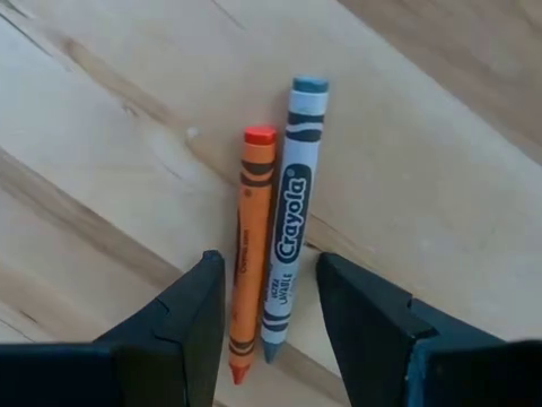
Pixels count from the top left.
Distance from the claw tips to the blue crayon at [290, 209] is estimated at 0.9 in.
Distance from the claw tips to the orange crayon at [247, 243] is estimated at 0.5 in.
